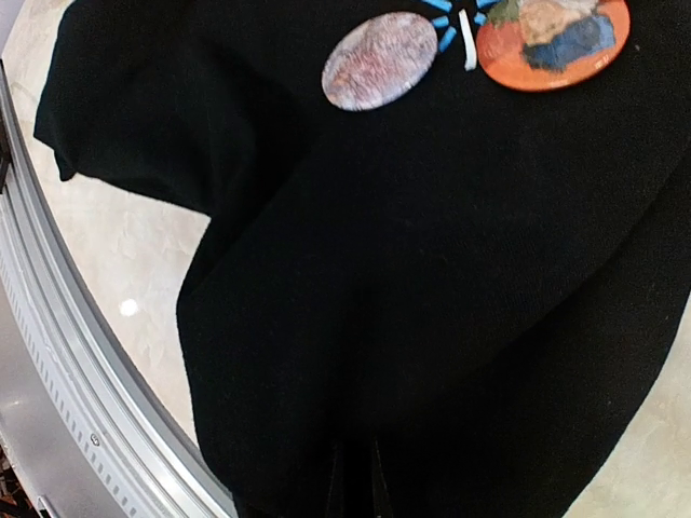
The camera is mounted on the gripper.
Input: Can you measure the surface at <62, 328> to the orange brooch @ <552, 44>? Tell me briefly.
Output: approx 12.9 inches
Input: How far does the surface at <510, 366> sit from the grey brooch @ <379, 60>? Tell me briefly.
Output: Just about 4.2 inches.
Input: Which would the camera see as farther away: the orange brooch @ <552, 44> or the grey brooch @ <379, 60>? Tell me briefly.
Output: Farther: the grey brooch
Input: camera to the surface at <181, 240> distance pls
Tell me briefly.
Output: The depth is 6.3 inches.
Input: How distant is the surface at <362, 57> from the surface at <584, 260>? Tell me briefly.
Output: Just about 3.7 inches.
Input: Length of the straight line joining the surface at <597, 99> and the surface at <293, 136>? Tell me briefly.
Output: They're about 3.9 inches apart.
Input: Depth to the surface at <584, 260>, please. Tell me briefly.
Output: Approximately 3.3 inches.
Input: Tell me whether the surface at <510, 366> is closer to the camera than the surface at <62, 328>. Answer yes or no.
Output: Yes
